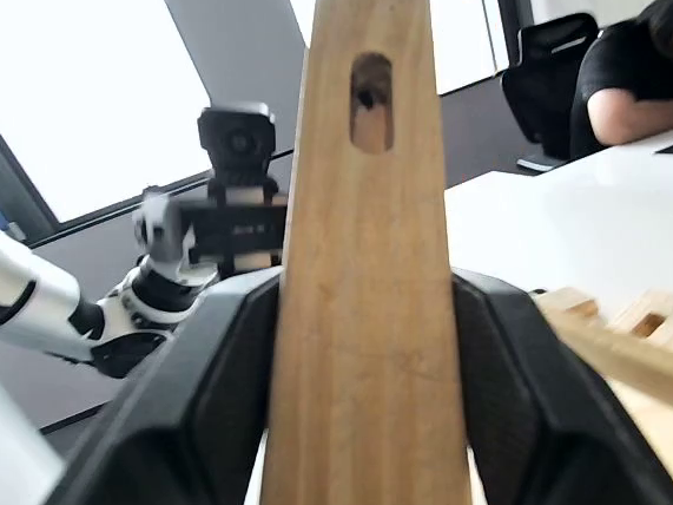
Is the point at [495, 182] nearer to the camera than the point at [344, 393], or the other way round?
point at [344, 393]

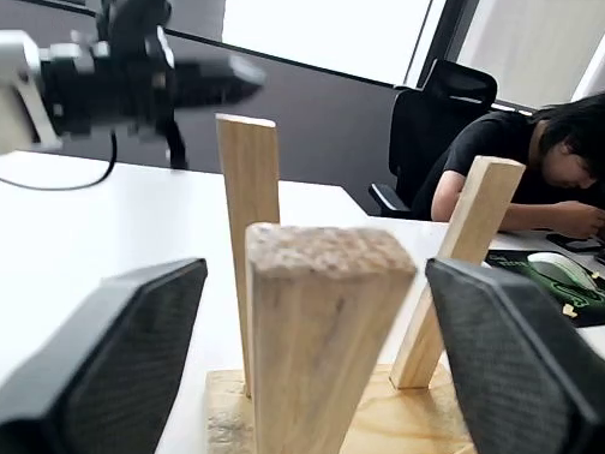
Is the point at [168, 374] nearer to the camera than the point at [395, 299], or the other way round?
point at [168, 374]

